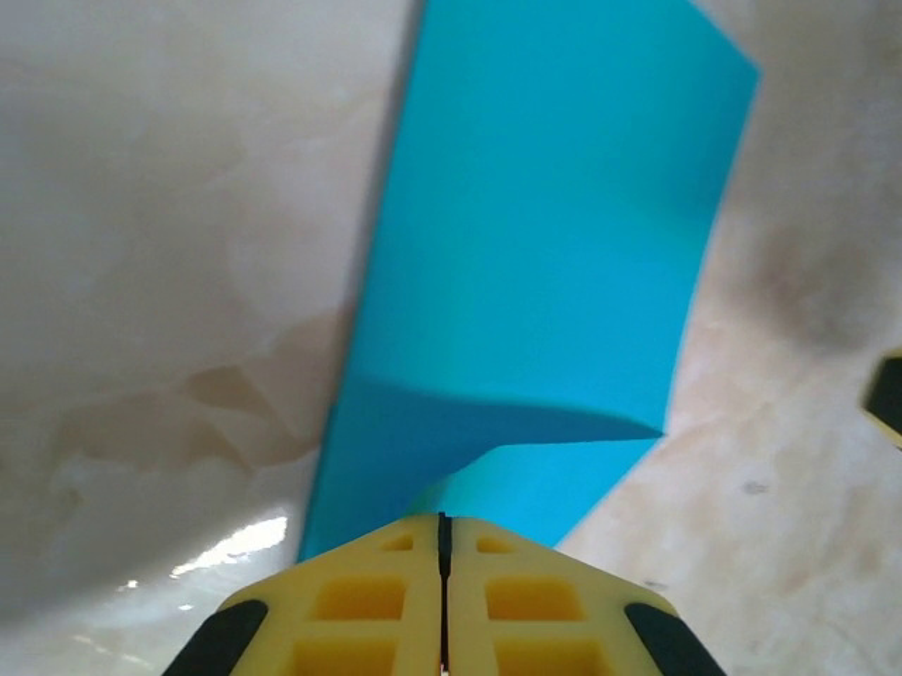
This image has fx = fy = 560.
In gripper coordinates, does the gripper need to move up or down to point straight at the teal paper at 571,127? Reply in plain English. For pointing at the teal paper at 571,127, the required vertical shift in gripper coordinates is up.
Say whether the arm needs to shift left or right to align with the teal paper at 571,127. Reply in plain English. Compared with the jaws, the teal paper at 571,127 is off to the right.
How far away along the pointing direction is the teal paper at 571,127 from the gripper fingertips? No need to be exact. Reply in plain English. The approach-axis offset between the TCP and the teal paper at 571,127 is 6 cm.
